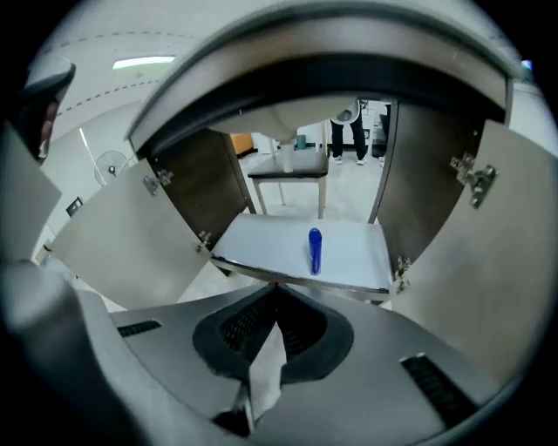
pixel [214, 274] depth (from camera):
705 mm
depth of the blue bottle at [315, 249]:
312 mm
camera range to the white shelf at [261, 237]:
554 mm
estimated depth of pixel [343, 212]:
922 mm
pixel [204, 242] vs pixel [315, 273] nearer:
pixel [315, 273]
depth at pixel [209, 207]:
525 mm
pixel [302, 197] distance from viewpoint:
1150 mm
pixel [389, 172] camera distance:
429 mm
